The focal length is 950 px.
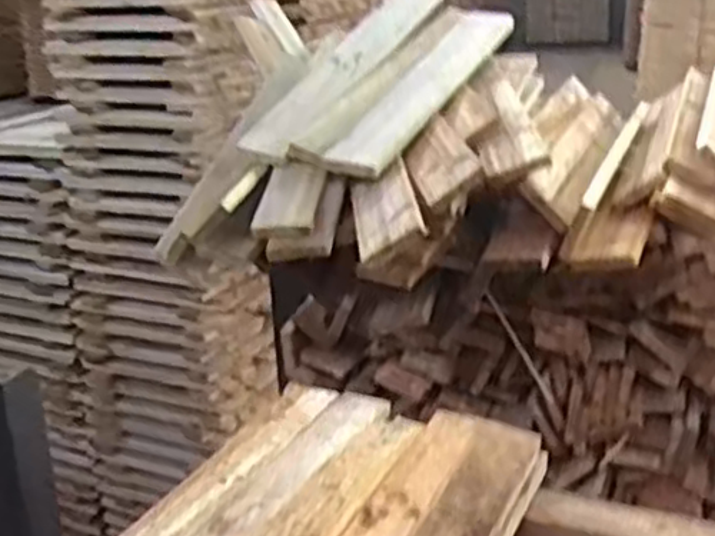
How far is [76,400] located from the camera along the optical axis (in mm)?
2741

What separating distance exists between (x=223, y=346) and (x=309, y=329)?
1.15 m

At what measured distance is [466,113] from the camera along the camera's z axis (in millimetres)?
1214

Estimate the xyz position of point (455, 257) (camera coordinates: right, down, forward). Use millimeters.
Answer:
(127, -13, 1231)

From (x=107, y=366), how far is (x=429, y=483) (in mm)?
2179

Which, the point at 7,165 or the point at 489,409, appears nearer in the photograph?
the point at 489,409

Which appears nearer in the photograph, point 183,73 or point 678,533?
point 678,533

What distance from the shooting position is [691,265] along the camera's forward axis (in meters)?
1.15

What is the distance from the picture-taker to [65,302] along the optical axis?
8.919 ft

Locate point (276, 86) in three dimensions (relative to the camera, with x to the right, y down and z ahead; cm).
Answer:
(-13.1, -29.5, 153.2)

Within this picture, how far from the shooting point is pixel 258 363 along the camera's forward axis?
2.64m

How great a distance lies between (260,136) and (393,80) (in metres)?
0.21

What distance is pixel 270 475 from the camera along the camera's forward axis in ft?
2.12

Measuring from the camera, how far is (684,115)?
130.3 centimetres

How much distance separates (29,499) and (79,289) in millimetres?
1816

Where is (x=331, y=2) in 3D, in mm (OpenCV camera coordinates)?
(-76, -762, 2705)

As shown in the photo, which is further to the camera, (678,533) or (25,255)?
(25,255)

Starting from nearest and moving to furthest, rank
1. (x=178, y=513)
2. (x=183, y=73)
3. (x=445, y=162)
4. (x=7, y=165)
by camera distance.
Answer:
1. (x=178, y=513)
2. (x=445, y=162)
3. (x=183, y=73)
4. (x=7, y=165)

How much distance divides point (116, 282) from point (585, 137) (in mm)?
1817

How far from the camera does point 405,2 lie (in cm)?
147.1

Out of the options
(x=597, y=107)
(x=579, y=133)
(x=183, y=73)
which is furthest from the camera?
(x=183, y=73)

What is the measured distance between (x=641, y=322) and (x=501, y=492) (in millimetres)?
697

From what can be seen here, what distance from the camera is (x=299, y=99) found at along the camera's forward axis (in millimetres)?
1293
